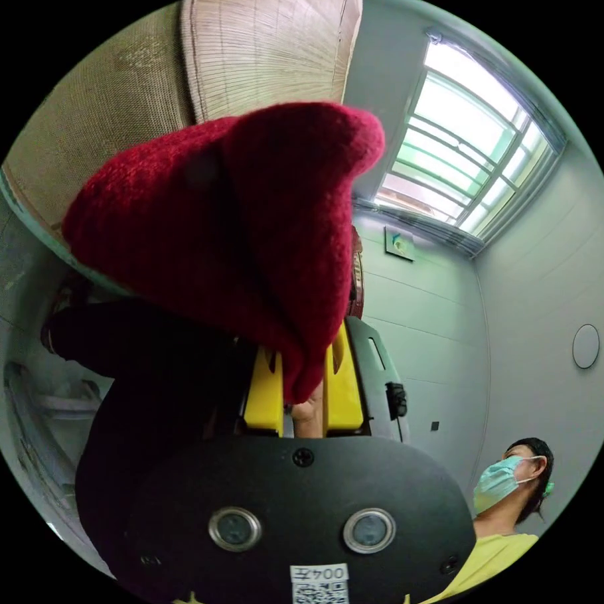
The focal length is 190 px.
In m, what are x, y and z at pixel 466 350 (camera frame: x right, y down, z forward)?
(2.415, 0.674, 2.038)

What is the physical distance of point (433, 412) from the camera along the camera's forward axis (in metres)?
1.782

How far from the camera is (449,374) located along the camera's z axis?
195.2cm

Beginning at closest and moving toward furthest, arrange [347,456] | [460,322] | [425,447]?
[347,456]
[425,447]
[460,322]

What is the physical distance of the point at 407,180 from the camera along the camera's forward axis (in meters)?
2.209

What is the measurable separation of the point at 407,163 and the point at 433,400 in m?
3.228

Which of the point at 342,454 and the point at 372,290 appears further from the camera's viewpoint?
the point at 372,290

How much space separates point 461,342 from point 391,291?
1.367 meters

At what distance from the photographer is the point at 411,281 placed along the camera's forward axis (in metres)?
2.439

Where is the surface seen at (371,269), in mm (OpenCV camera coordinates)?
(960, -462, 2480)

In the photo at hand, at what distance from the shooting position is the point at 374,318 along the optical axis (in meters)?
2.202

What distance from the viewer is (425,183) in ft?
7.074

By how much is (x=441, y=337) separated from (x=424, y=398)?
2.824ft

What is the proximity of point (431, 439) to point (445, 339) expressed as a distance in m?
1.378

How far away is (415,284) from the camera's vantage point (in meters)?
2.418

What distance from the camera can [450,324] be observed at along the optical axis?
2.199m

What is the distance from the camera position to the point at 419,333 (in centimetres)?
214.6

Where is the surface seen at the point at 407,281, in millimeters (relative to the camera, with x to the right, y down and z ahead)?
(1502, -313, 2432)

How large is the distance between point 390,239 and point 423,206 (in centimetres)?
91.1

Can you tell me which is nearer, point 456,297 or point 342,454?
point 342,454

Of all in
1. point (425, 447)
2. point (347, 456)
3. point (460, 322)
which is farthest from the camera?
point (460, 322)

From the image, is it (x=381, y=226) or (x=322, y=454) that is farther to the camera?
(x=381, y=226)

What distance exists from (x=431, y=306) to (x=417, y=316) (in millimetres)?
323
